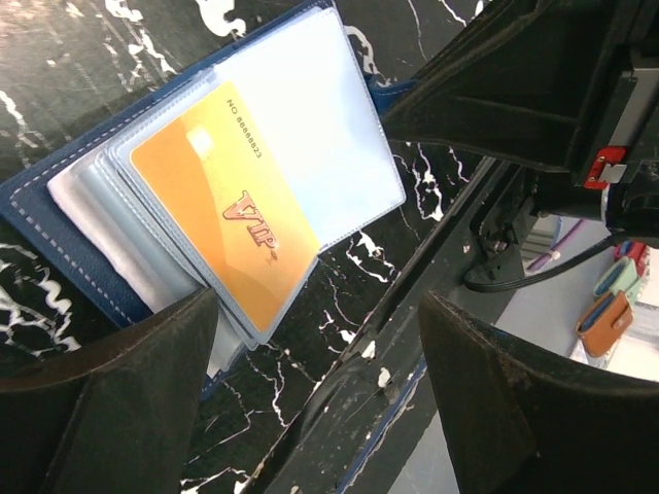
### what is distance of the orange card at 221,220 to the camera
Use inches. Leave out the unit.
5.7

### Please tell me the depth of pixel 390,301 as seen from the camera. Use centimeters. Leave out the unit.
27.0

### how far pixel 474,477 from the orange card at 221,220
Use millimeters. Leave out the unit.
109

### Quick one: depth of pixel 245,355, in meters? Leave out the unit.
0.199

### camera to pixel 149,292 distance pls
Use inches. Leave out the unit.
5.5

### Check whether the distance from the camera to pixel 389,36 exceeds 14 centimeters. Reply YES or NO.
YES.

